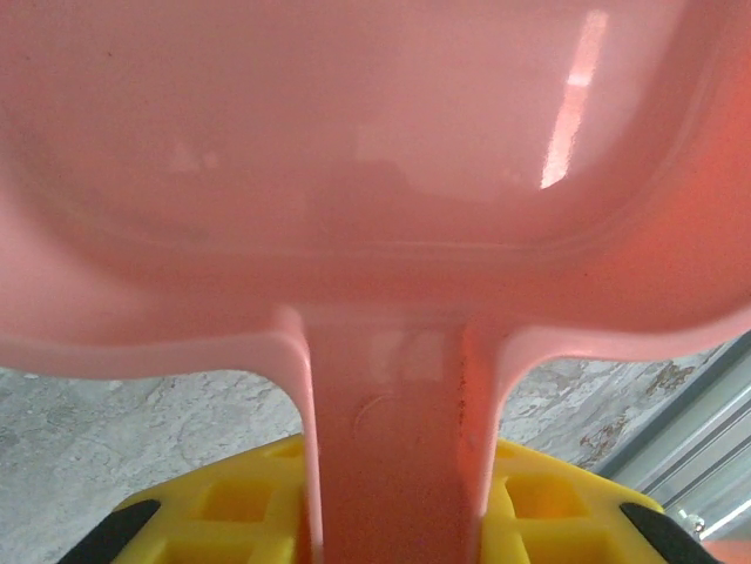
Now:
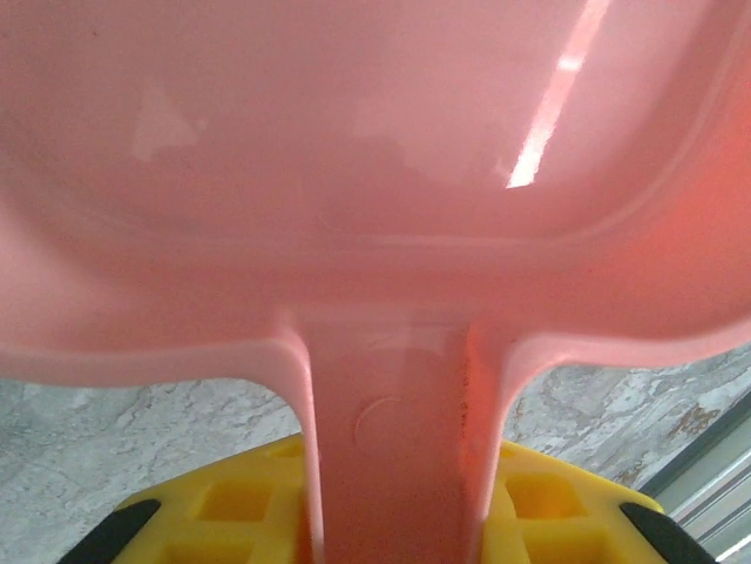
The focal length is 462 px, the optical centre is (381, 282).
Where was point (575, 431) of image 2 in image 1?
[556, 392]
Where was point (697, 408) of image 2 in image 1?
[672, 366]
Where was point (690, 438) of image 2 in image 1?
[669, 393]
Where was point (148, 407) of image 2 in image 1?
[172, 386]
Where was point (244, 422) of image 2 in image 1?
[255, 396]
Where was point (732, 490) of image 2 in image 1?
[717, 439]
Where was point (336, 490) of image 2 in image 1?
moved
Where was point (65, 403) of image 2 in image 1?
[102, 386]
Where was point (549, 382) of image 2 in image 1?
hidden
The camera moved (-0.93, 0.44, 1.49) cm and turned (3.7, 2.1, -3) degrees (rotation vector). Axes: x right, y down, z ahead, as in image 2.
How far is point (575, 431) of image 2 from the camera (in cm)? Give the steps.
Same point in image 1: (556, 392)
Lens distortion: small
With the camera's turn undone = (556, 392) rotated by (-3.7, -2.1, 3) degrees = (533, 431)
Shift in x = 533 − 575 = -42 px
Pixels from centre = 533 − 381 = 152 px
Depth = (focal length × move right − pixels from centre × move ahead) ÷ shift = (462 × (-0.93) − 152 × 1.49) ÷ (-42) = (-429.66 − 226.48) ÷ (-42) = -656.14 ÷ (-42) = 15.6 cm
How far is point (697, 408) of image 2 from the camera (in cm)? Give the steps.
Same point in image 1: (672, 366)
Lens distortion: small
With the camera's turn undone = (672, 366) rotated by (-3.7, -2.1, 3) degrees = (647, 410)
Shift in x = 647 − 697 = -50 px
Pixels from centre = 647 − 381 = 266 px
Depth = (focal length × move right − pixels from centre × move ahead) ÷ shift = (462 × (-0.93) − 266 × 1.49) ÷ (-50) = (-429.66 − 396.34) ÷ (-50) = -826 ÷ (-50) = 16.5 cm
